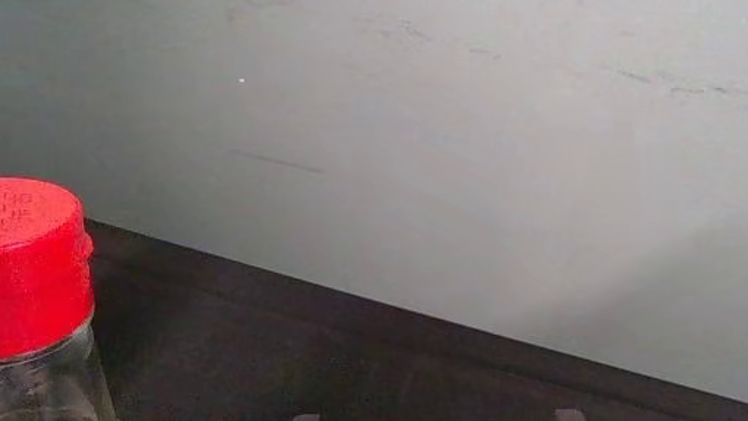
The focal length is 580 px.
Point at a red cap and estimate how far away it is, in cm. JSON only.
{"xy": [9, 239], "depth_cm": 9.3}
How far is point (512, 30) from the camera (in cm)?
58.0
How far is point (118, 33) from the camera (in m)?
0.677
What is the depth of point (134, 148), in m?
0.738
